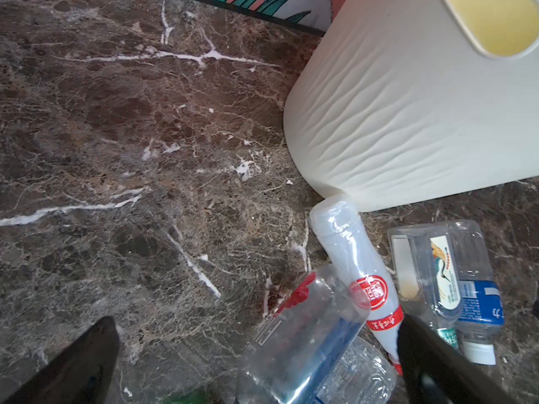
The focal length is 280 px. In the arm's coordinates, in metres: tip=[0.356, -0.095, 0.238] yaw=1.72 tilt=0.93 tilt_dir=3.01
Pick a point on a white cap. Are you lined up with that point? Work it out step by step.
White cap: at (479, 353)
Going straight down, the gripper lands at: (180, 311)
Offset right in the picture: about 0.351 m
Offset up in the picture: about -0.049 m
Picture right, in the arm's axes = (cos(yaw), sin(yaw)) = (cos(1.72), sin(1.72)) = (-0.149, 0.989)
Picture up, in the arm's axes = (-sin(yaw), cos(yaw)) = (-0.989, -0.149)
Move = offset right * picture right + offset up * picture up = 0.351 * (-0.149, 0.989) + (-0.049) * (-0.989, -0.149) = (-0.004, 0.354) m
Target = tip + move = (0.356, -0.095) + (-0.004, 0.354) = (0.352, 0.259) m
Length of the move = sqrt((-0.004)^2 + 0.354^2) = 0.354 m
Lined up (within 0.02 m)? 0.354 >= 0.02, so no
